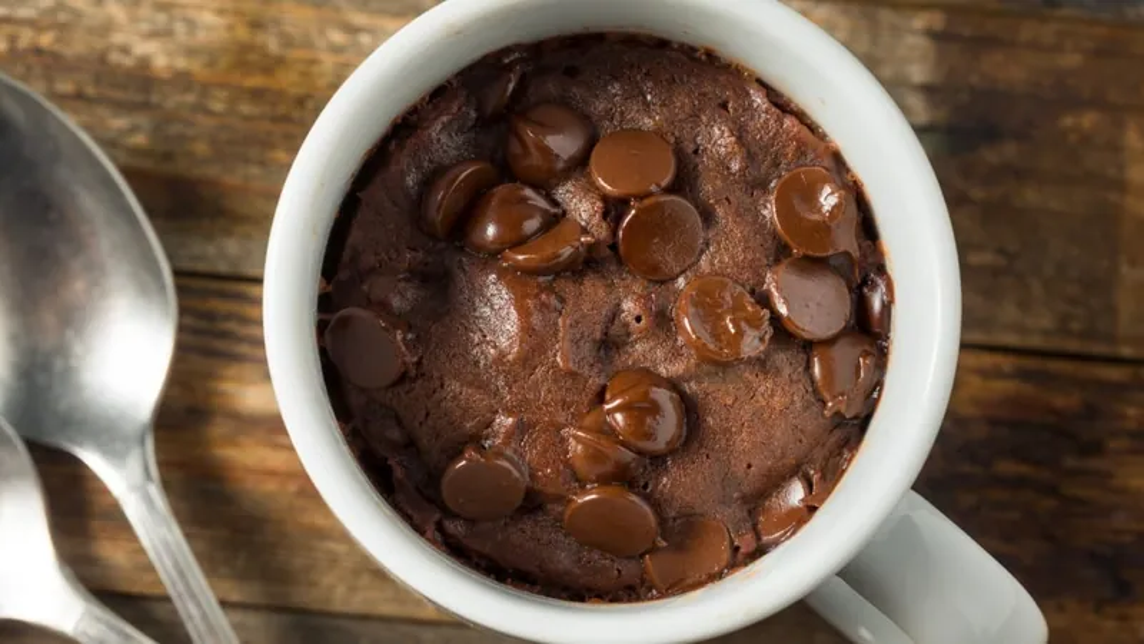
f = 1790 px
Does a 2 inches opening suffice to grasp the chocolate mug cake at pixel (605, 318) across its width? True or false?

False.

I'm curious how long the chocolate chip at pixel (508, 218) is.

0.5 inches.

I need the actual distance from the chocolate chip at pixel (508, 218) to the chocolate mug cake at pixel (605, 318), not the on-screen one.

0.7 inches.

